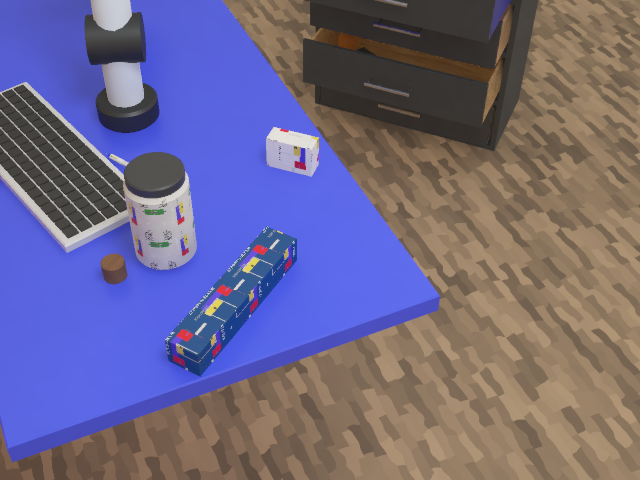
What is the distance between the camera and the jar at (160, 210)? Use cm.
106 centimeters
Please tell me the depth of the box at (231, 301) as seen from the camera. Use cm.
104 centimeters
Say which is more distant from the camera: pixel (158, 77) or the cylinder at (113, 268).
Pixel (158, 77)
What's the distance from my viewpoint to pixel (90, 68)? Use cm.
144 centimeters
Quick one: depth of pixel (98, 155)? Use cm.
127 centimeters
